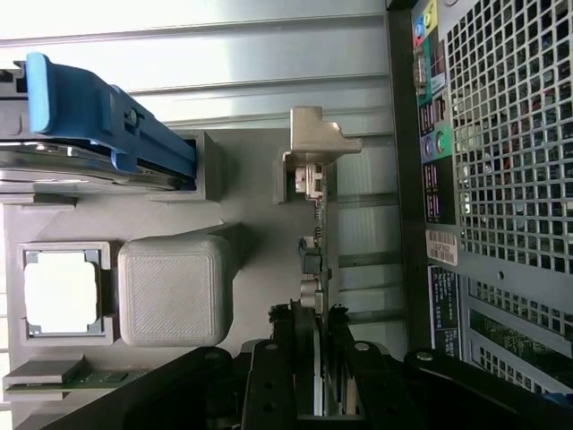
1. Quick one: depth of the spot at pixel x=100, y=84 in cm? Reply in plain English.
The camera sees the spot at pixel x=100, y=84 at a depth of 8.4cm.
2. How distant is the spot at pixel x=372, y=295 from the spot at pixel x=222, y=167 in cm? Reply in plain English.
A string stretched from the spot at pixel x=222, y=167 to the spot at pixel x=372, y=295 would measure 13.0cm.
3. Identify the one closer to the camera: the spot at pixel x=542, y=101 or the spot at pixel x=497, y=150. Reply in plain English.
Looking at the spot at pixel x=542, y=101 and the spot at pixel x=497, y=150, the camera sits closer to the spot at pixel x=542, y=101.
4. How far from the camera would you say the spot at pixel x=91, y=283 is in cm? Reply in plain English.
The camera depth at the spot at pixel x=91, y=283 is 21.4cm.
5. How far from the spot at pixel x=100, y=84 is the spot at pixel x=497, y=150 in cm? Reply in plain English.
Taking depth into account, the spot at pixel x=497, y=150 and the spot at pixel x=100, y=84 are 14.9cm apart.
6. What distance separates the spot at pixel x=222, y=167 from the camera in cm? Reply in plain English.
The spot at pixel x=222, y=167 sits 22.8cm from the camera.
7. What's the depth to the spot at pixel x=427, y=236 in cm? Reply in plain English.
Along the camera's viewing axis, the spot at pixel x=427, y=236 is 21.8cm out.
